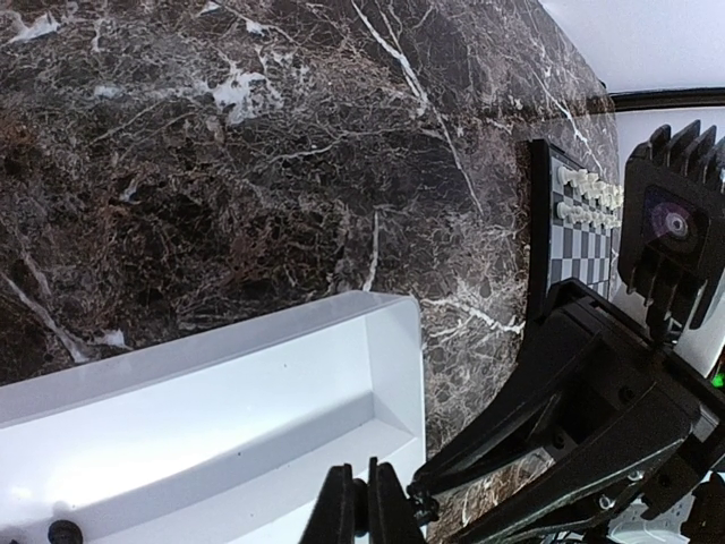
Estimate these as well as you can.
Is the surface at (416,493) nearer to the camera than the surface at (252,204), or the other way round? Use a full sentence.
Of the surface at (252,204) and the surface at (416,493), the one in front from the camera's view is the surface at (416,493).

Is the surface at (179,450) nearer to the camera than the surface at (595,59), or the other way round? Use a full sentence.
Of the surface at (595,59) and the surface at (179,450), the one in front from the camera's view is the surface at (179,450).

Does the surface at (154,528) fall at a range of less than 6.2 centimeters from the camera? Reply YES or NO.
NO

